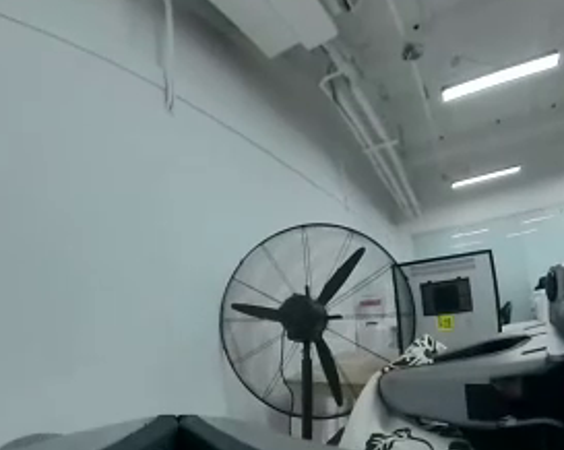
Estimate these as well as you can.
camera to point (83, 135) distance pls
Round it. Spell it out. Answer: Thirty-seven inches.
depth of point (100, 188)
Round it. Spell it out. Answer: Thirty-eight inches.
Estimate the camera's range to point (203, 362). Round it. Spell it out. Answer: Forty-seven inches.
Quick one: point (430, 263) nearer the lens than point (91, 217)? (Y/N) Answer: N.
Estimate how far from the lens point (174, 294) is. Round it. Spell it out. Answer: Forty-five inches.
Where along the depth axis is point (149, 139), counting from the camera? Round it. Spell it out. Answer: Forty-nine inches.
